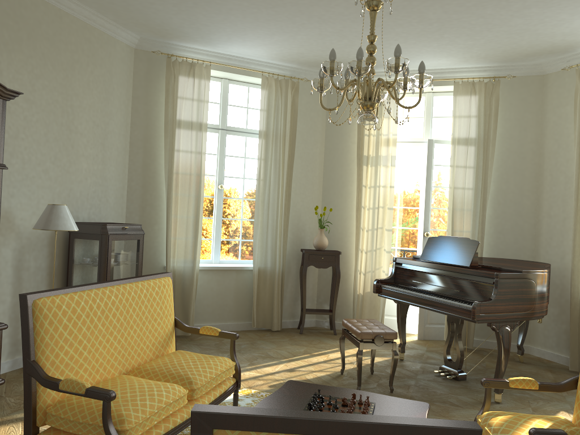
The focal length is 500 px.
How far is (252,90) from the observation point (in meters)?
7.08

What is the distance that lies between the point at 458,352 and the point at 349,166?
3.04m

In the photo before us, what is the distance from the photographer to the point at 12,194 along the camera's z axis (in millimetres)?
4560

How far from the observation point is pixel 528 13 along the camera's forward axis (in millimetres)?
4776

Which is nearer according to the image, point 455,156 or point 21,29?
point 21,29

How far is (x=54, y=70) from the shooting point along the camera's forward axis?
4.95m

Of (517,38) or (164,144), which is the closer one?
(517,38)

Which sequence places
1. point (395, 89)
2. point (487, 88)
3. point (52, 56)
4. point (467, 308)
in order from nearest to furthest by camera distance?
1. point (395, 89)
2. point (467, 308)
3. point (52, 56)
4. point (487, 88)

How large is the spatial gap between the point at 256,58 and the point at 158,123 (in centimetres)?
154

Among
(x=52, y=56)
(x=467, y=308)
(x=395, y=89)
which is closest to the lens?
(x=395, y=89)

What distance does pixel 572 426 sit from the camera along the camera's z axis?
8.28 feet

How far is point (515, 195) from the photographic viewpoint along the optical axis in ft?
20.9

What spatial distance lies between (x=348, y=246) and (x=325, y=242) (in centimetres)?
45

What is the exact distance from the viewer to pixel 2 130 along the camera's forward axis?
12.7 ft

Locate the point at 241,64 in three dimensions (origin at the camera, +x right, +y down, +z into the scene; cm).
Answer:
(-65, -201, 663)

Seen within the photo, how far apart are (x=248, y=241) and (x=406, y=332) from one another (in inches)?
102

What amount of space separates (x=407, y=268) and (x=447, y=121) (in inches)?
101

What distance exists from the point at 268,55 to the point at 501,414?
508 cm

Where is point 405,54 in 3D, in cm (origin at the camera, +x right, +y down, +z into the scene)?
(141, -198, 610)

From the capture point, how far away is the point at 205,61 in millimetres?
6268

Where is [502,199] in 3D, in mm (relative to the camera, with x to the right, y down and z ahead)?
(2711, -228, 6420)

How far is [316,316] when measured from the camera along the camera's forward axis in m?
7.22
